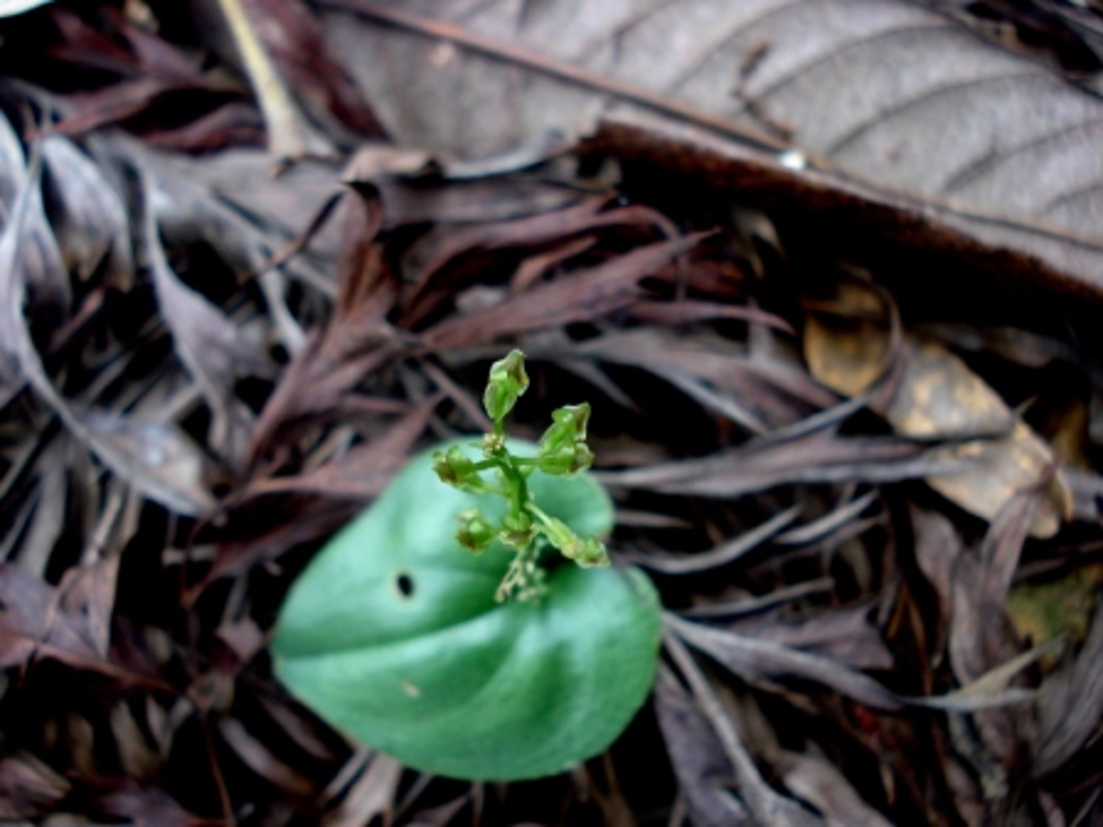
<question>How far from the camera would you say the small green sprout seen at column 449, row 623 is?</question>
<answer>7.6 inches</answer>
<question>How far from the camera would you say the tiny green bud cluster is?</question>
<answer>6.5 inches</answer>
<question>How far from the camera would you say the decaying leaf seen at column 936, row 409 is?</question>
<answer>8.0 inches</answer>
